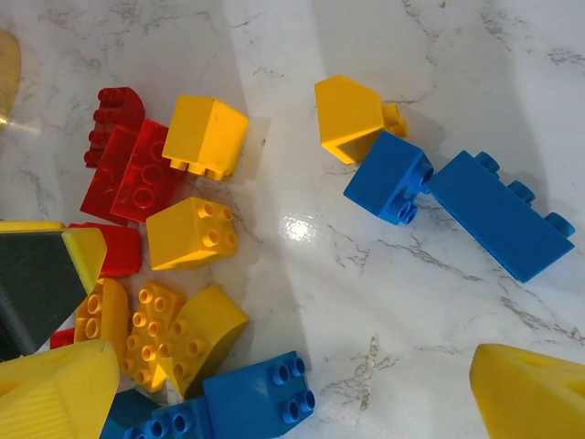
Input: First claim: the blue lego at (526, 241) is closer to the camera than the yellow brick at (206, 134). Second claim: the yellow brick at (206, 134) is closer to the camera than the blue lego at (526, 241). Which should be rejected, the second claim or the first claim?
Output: The second claim
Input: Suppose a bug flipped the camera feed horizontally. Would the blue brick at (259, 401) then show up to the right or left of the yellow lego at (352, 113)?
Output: Right
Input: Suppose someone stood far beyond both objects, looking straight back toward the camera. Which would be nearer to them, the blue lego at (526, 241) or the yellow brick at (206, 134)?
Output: The yellow brick
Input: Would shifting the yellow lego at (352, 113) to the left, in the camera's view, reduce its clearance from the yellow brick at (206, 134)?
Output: Yes
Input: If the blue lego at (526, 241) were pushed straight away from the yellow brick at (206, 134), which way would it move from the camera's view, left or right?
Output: Right
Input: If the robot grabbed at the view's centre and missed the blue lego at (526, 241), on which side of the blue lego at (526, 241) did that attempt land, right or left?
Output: Left
